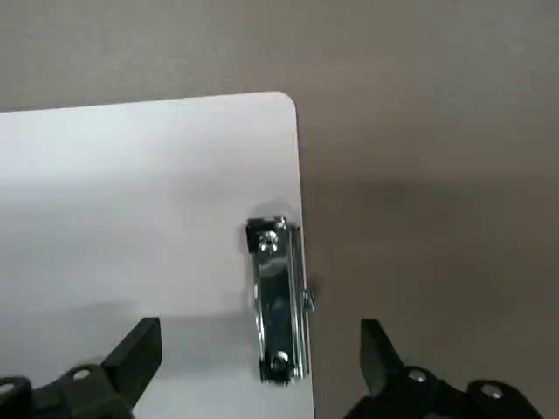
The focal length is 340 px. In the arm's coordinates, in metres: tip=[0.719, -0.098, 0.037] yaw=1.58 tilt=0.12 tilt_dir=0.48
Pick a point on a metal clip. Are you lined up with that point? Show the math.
Metal clip: pixel (284, 303)
Where the gripper would land: (263, 299)
Gap right in the picture ≈ 0.011 m
Gap up in the picture ≈ -0.002 m
Picture right, in the arm's axes = (cos(yaw), sin(yaw)) = (cos(1.58), sin(1.58)) = (-0.009, 1.000)
Picture up, in the arm's axes = (-sin(yaw), cos(yaw)) = (-1.000, -0.009)
Move = gap right × picture right + gap up × picture up = 0.011 × (-0.009, 1.000) + (-0.002) × (-1.000, -0.009) = (0.002, 0.011) m
Goal = tip + move = (0.719, -0.098) + (0.002, 0.011) = (0.721, -0.087) m
Distance to move = √(0.002² + 0.011²) = 0.011 m
Lined up (within 0.02 m)? 0.011 < 0.02, so yes
